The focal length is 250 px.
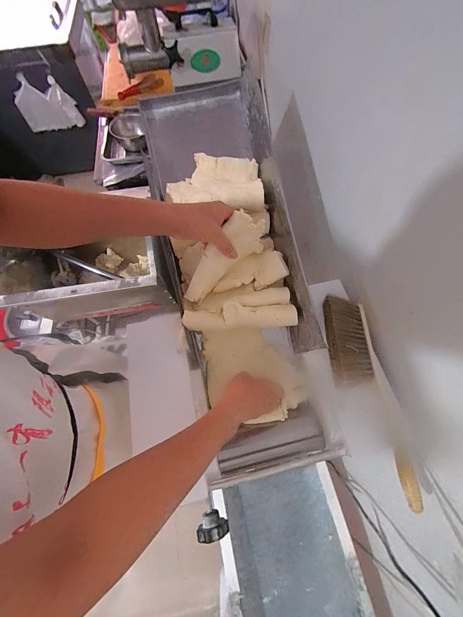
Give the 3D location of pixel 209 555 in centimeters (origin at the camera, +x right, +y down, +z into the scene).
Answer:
(-10.4, 117.7, 116.7)

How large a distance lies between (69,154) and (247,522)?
8.054 feet

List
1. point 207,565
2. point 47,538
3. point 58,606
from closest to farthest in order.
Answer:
1. point 58,606
2. point 47,538
3. point 207,565

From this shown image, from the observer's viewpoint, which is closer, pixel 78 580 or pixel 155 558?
pixel 78 580

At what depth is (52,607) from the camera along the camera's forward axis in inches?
7.35

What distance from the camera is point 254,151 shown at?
0.61 meters

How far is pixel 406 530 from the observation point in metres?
0.55

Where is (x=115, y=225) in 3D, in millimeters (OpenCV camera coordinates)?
(-186, -134, 393)

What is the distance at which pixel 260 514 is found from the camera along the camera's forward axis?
773 mm

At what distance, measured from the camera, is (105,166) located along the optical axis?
3.163ft

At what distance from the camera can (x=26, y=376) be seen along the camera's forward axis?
291mm

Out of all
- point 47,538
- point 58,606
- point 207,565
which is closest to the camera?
point 58,606

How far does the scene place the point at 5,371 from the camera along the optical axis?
265 mm

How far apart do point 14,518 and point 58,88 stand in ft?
7.37

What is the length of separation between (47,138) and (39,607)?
2.39m

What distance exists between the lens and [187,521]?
49.26 inches

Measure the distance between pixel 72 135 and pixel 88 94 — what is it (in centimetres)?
29.7

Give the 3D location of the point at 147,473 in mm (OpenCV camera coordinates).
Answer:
(-103, 201, 300)

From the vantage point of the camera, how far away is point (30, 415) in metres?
0.28

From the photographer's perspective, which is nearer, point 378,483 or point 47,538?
point 47,538

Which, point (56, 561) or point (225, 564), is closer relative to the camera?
point (56, 561)

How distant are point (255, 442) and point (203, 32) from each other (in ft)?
3.91

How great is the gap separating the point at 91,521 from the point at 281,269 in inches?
18.38
